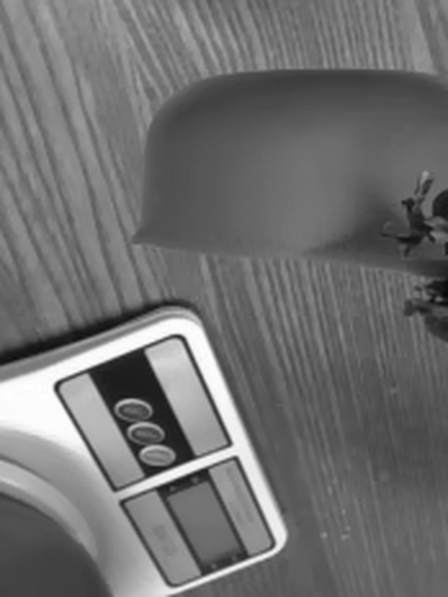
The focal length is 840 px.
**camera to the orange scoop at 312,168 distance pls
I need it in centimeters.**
12.1

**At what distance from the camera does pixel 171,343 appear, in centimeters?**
32.9

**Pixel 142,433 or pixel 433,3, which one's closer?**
pixel 433,3

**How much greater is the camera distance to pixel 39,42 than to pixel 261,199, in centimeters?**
14.5

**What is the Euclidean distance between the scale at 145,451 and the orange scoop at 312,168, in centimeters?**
25.4

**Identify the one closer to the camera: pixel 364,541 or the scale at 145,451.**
scale at 145,451

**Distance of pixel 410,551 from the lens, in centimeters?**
44.6

